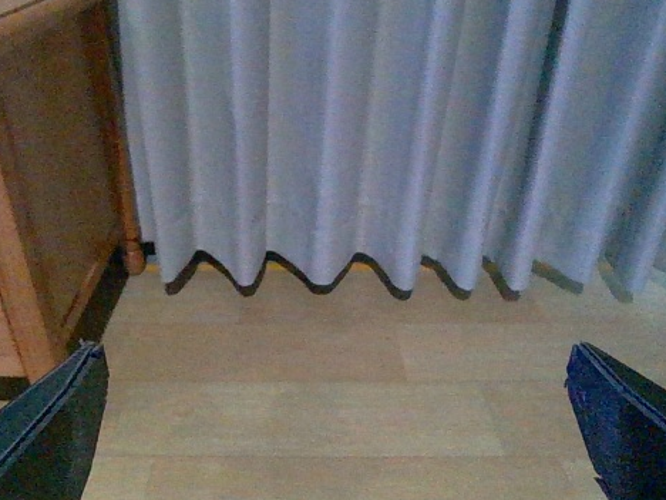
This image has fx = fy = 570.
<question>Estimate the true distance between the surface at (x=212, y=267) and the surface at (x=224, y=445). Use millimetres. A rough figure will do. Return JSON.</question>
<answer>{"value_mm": 405}</answer>
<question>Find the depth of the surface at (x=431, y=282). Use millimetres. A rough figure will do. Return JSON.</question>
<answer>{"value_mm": 1047}</answer>
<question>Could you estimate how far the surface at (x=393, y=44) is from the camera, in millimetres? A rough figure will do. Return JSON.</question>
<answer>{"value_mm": 816}</answer>
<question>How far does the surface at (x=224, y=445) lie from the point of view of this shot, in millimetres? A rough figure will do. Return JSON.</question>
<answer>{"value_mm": 731}</answer>
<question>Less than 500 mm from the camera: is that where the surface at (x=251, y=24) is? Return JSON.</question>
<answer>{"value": false}</answer>
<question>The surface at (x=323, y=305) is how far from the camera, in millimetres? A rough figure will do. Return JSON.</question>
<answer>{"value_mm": 973}</answer>
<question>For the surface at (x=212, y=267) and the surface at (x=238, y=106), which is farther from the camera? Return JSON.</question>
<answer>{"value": "surface at (x=212, y=267)"}</answer>
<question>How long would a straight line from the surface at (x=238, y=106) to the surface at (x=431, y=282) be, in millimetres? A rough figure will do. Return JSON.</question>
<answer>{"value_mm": 472}</answer>
